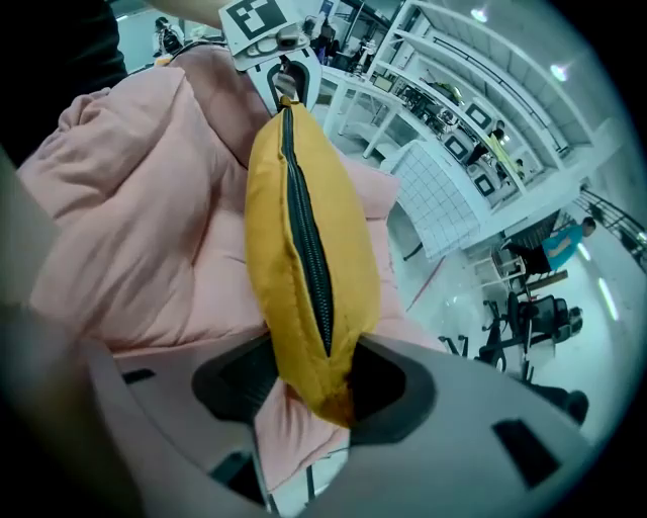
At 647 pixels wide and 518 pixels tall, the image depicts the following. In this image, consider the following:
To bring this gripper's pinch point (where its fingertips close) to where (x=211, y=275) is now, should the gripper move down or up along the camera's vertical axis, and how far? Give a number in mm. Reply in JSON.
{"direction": "up", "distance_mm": 27}

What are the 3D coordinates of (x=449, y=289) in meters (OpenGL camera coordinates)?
(1.344, -0.326, -1.230)

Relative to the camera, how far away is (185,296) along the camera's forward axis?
148mm

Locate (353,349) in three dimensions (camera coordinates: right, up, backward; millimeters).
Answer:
(23, -55, -82)

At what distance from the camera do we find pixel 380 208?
492 millimetres

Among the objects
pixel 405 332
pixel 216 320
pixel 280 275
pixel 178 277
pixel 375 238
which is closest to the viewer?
pixel 280 275

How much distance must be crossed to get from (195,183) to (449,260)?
2.063 metres

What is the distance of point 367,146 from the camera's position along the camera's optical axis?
1.669m

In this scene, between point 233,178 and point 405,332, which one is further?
point 405,332

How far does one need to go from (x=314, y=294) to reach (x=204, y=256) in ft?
0.659

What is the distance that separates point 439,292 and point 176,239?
1704mm

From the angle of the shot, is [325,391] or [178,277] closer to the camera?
[325,391]

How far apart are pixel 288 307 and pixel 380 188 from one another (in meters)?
0.485

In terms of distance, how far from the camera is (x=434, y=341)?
0.296 m

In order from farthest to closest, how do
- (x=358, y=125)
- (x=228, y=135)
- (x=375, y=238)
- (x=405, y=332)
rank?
(x=358, y=125)
(x=375, y=238)
(x=405, y=332)
(x=228, y=135)

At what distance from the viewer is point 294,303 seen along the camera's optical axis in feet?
0.270

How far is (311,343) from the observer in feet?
0.257

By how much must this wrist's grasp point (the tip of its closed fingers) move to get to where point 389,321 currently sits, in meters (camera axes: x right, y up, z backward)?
(0.219, -0.130, -0.287)

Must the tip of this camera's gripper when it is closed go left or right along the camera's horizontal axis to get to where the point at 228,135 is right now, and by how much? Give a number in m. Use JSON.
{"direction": "left", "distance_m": 0.162}

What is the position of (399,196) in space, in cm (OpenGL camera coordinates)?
(56.8, 41.0, -91.5)

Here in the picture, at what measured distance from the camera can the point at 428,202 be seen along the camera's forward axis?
0.770m

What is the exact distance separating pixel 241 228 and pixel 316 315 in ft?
0.851

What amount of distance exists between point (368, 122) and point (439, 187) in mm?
1835

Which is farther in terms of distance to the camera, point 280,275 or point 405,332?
point 405,332

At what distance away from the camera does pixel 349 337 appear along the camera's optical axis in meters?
0.083

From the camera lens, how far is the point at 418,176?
75.1 centimetres

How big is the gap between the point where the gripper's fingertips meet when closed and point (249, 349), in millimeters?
52
